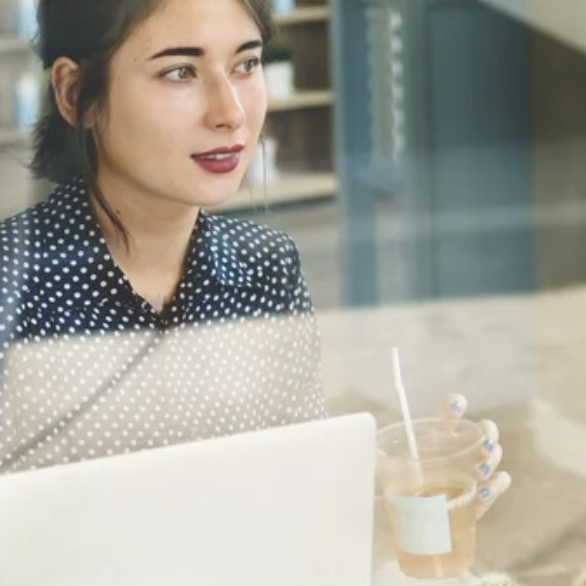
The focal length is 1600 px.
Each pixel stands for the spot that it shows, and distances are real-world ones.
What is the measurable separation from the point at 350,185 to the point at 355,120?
0.32 ft

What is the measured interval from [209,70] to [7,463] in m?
0.43

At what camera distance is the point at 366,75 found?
2433mm

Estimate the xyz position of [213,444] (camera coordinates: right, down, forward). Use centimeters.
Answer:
(-6, 11, 118)

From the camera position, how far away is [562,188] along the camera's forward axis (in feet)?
9.46

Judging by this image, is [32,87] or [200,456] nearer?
[200,456]

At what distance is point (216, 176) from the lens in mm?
1594

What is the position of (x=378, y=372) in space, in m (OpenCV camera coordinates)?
(0.11, 0.10, 2.01)

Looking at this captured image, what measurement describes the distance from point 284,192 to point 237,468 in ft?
2.68

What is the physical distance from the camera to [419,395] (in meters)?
2.42

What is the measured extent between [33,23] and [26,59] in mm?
43

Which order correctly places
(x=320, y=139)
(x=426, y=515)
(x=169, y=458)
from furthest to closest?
(x=320, y=139)
(x=426, y=515)
(x=169, y=458)

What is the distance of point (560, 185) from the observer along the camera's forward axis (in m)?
2.88

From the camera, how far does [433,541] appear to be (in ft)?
4.72

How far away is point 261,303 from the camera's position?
1.65 meters

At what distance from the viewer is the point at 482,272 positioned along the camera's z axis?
9.36 ft

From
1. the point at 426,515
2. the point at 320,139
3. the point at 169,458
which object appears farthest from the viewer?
the point at 320,139

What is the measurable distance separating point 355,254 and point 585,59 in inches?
29.8

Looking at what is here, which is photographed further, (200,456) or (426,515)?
(426,515)

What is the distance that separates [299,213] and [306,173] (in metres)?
0.06

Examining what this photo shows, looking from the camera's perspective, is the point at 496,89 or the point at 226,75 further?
the point at 496,89

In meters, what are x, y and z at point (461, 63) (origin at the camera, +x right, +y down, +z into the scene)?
(0.29, -0.40, 2.79)

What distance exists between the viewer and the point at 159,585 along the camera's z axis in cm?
118
